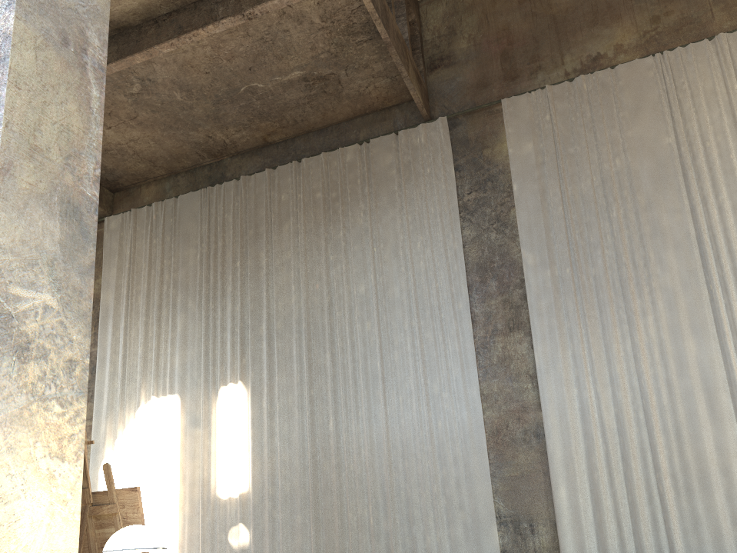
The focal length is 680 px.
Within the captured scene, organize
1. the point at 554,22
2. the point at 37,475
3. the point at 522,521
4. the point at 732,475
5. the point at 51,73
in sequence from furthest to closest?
the point at 554,22 → the point at 522,521 → the point at 732,475 → the point at 51,73 → the point at 37,475

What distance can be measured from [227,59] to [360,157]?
2839 millimetres

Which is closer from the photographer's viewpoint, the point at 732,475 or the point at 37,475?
the point at 37,475

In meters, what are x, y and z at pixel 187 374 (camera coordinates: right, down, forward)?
(-3.41, 1.85, 12.64)

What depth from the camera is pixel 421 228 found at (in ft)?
39.0

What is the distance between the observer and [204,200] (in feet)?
45.9

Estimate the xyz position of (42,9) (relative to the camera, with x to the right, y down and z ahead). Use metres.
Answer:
(-1.62, -1.31, 3.56)

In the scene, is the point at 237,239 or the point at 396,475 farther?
the point at 237,239

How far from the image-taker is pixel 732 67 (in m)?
10.9

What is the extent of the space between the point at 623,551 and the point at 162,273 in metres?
9.86

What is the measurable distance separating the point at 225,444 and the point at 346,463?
244 cm

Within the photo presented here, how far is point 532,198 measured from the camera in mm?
11318

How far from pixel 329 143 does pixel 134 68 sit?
3692mm

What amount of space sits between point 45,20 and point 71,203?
94cm

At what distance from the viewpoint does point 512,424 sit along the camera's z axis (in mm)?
10225

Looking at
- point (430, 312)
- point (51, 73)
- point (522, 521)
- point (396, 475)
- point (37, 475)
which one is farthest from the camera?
point (430, 312)

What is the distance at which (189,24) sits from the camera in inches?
419

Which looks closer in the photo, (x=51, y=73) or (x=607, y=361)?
(x=51, y=73)

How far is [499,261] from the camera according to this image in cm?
1131

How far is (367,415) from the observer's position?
10966 mm

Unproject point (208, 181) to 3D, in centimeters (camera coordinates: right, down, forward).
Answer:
(-332, -195, 1438)

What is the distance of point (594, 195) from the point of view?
10.9 m

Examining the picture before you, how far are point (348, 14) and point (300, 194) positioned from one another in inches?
132
